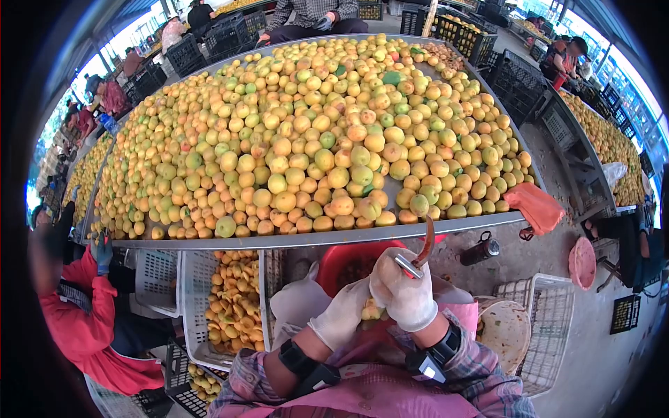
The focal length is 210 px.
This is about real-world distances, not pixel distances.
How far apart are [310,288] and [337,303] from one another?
0.406 feet

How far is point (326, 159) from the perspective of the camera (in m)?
0.473

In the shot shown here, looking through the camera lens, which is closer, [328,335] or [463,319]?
[328,335]

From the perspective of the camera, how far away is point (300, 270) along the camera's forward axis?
81.6cm

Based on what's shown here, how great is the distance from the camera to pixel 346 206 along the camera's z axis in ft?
1.436

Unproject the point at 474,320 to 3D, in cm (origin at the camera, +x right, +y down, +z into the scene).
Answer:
(25.3, 22.6, 34.6)

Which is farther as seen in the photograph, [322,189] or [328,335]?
[322,189]

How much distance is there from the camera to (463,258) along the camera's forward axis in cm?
80.0

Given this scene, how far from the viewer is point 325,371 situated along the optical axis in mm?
227

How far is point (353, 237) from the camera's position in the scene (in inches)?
17.00

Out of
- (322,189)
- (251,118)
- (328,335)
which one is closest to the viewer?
(328,335)

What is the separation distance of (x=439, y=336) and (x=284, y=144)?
509 mm

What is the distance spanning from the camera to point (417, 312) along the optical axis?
0.714 feet

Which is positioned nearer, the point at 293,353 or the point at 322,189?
the point at 293,353

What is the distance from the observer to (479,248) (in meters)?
0.683

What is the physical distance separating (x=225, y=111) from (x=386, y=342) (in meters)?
0.761

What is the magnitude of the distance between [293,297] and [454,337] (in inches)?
11.52

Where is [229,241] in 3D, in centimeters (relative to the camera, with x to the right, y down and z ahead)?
(-28.5, 7.2, 43.5)

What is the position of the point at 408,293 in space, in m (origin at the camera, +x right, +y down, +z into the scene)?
(0.060, 0.088, 0.210)

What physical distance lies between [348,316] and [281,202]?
0.949 feet

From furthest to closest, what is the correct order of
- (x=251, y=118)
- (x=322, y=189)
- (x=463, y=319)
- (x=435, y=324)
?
(x=251, y=118) → (x=322, y=189) → (x=463, y=319) → (x=435, y=324)

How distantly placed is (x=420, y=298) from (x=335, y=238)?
9.70 inches

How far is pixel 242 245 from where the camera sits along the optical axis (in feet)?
1.407
